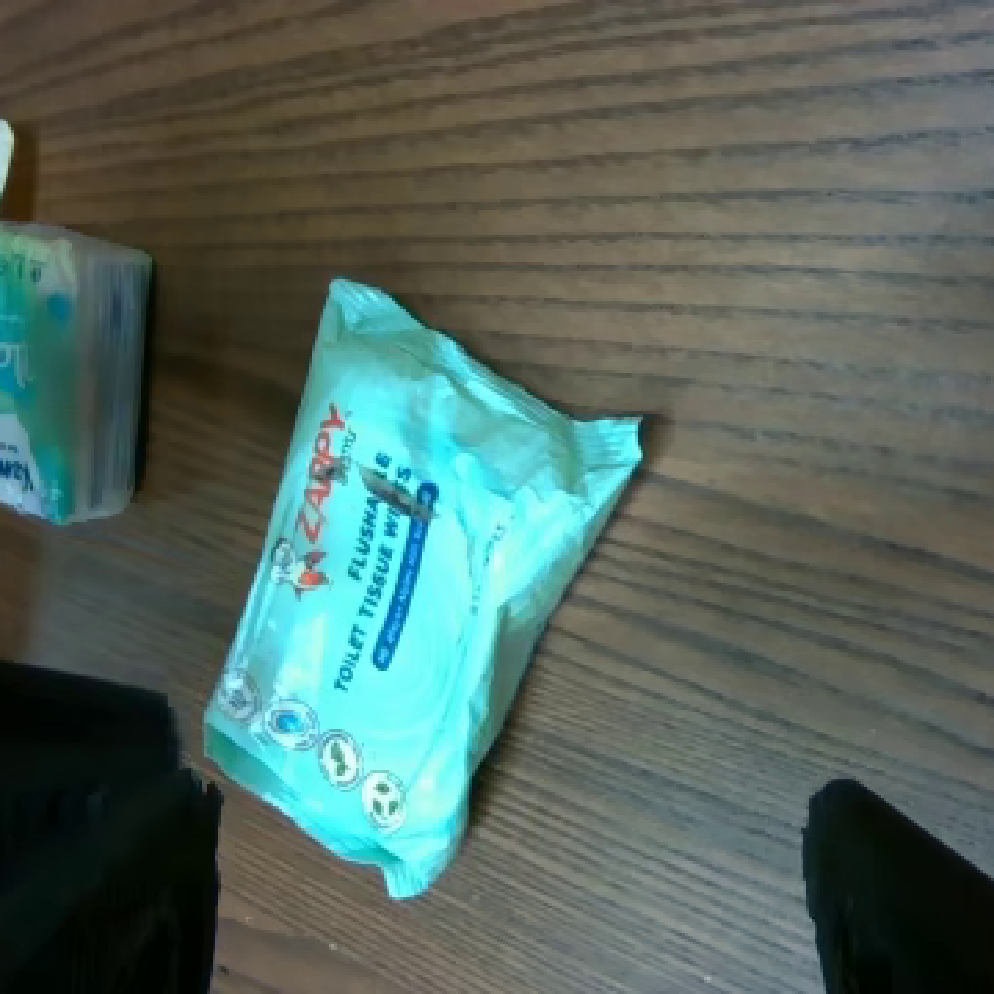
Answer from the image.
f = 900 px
**Question:** From the tips of the fingers, how far is it to the teal packet at pixel (448,484)? In inches, please. Answer in a sentence.
**Answer:** The gap is 3.7 inches.

**Question:** What offset, measured in the gripper's frame, separates the fingertips from the tissue packet at pixel (51,285)? In inches, please. Answer in a sentence.
**Answer:** You'd move 4.8 inches to the left, 1.0 inches up and 6.0 inches forward.

